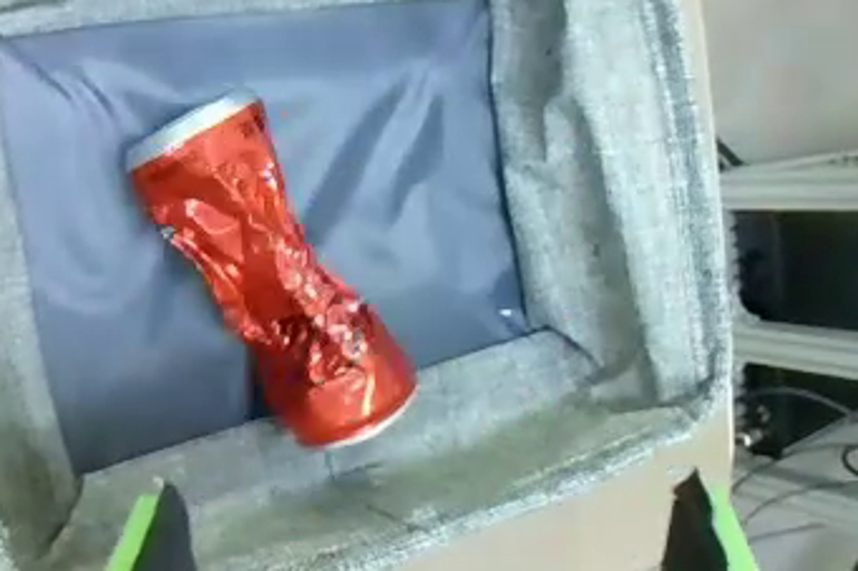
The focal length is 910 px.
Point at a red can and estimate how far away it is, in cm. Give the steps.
Position in the image: (270, 270)
Edges: (179, 119), (364, 436)
Size in pixels = √((364 − 179)² + (436 − 119)²) = 367 px
Actual size ≈ 12.5 cm
Depth = focal length × actual size ÷ size in pixels = 910 × 12.5 ÷ 367 = 31.0 cm
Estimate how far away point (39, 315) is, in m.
0.306
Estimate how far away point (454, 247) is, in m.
0.386
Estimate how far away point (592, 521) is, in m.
0.452
